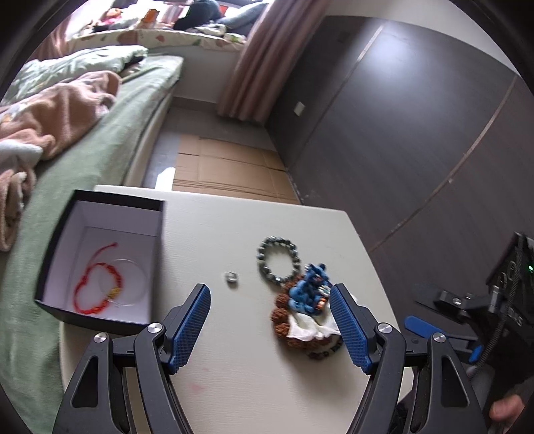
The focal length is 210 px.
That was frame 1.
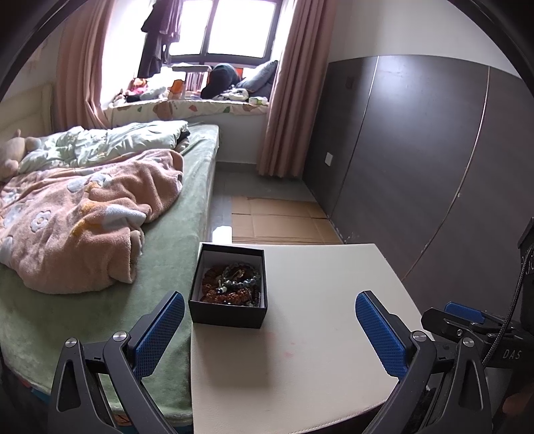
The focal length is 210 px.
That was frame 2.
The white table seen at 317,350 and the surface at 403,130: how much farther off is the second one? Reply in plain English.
by 447 mm
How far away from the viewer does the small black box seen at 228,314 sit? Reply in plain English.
The small black box seen at 228,314 sits about 255 mm away.
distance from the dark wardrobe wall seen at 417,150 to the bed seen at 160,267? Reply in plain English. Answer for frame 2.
990 mm
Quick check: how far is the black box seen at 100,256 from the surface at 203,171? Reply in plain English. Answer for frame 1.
Looks like 909 mm.
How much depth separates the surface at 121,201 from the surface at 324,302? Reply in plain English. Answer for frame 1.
Roughly 48 mm farther from the camera.
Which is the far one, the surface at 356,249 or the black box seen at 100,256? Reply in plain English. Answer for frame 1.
Probably the surface at 356,249.
